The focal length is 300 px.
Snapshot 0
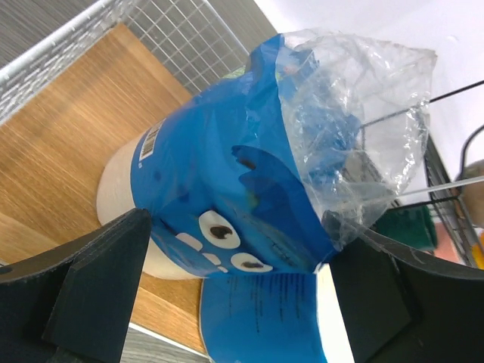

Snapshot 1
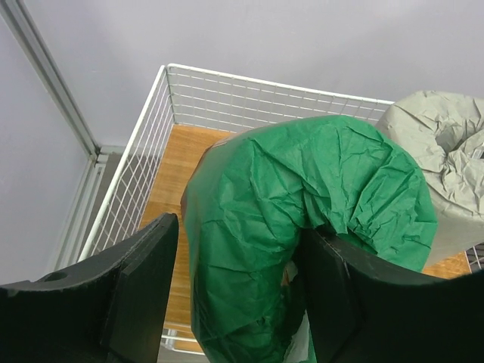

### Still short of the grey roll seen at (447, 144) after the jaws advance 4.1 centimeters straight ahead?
Yes

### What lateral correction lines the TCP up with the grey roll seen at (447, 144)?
Right: 13.1 centimeters

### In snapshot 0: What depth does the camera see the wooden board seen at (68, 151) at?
19.3 centimeters

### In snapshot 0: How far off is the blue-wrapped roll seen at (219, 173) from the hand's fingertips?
4.7 centimeters

